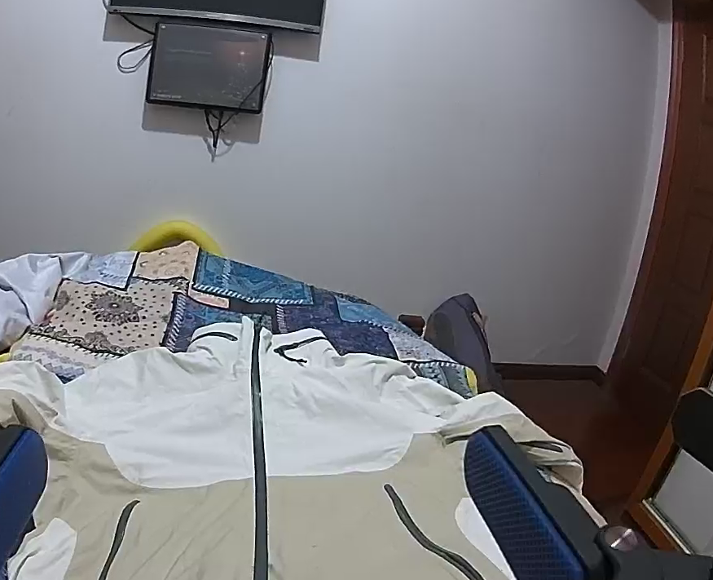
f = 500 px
distance from camera to the white-and-beige jacket near column 254, row 578: 364 millimeters
distance from camera to the spot at column 607, row 182: 2171 millimeters
distance from camera to the spot at column 162, row 320: 871 millimeters
distance from camera to the spot at column 58, row 316: 793 millimeters
distance from camera to the spot at column 138, row 346: 802 millimeters
distance from camera to the spot at column 401, row 573: 375 millimeters
closer to viewer the spot at column 544, row 234 vs the spot at column 117, row 476: The spot at column 117, row 476
